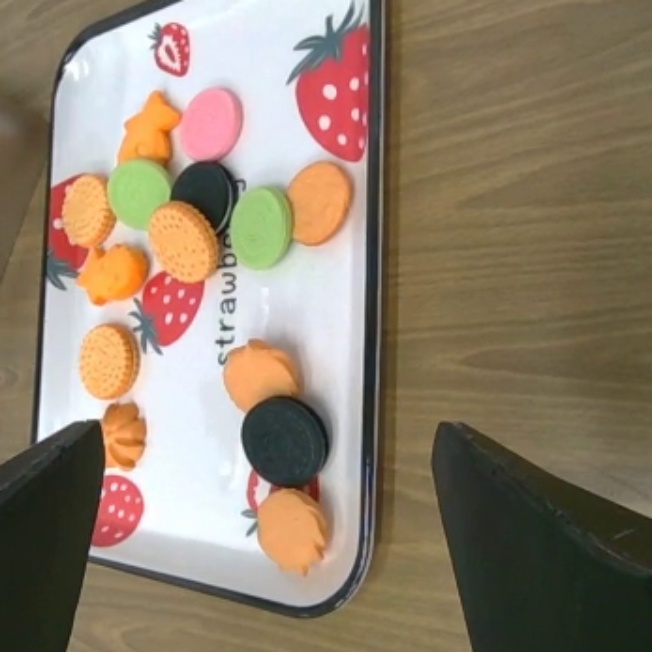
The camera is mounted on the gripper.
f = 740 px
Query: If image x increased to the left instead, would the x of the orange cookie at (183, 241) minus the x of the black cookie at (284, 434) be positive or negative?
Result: positive
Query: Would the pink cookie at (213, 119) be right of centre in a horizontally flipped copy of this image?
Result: yes
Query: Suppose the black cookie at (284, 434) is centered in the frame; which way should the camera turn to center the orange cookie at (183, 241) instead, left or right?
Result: left
